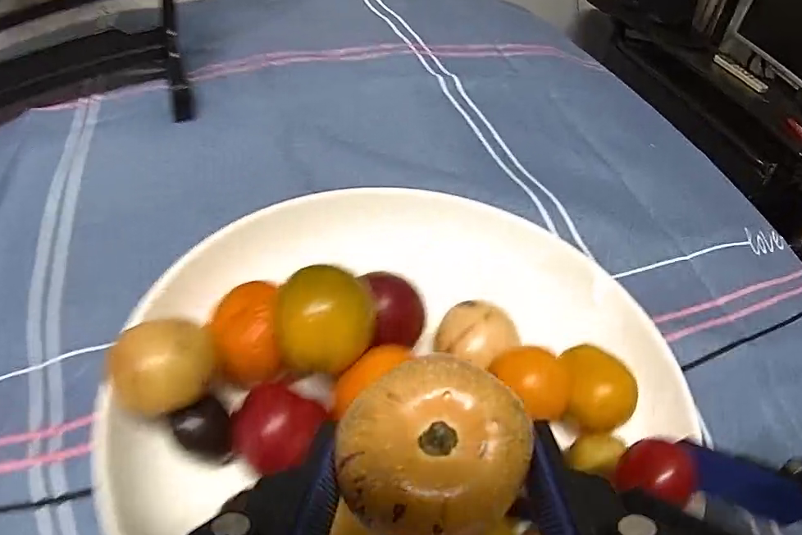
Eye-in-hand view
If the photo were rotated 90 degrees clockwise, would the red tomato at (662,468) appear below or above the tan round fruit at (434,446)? below
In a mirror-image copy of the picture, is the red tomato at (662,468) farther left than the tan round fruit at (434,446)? yes
